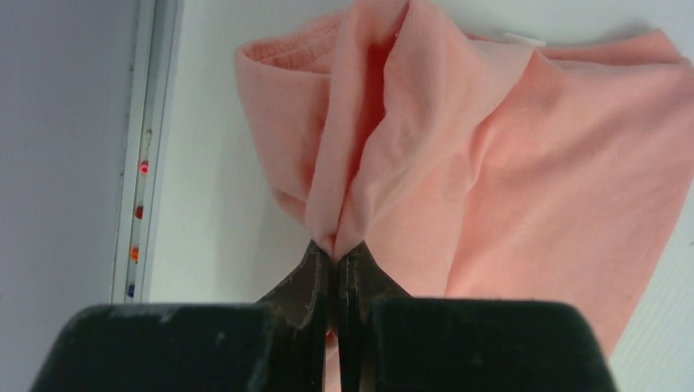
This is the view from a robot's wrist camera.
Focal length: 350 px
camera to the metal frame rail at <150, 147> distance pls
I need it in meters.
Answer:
About 0.221 meters.
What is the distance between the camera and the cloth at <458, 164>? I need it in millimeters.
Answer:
About 170 millimeters.
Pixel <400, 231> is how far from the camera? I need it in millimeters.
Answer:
About 163 millimeters.
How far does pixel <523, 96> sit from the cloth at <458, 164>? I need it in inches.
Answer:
About 1.9 inches.
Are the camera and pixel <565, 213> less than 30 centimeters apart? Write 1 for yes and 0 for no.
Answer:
1
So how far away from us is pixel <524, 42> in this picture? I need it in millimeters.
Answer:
About 191 millimeters.
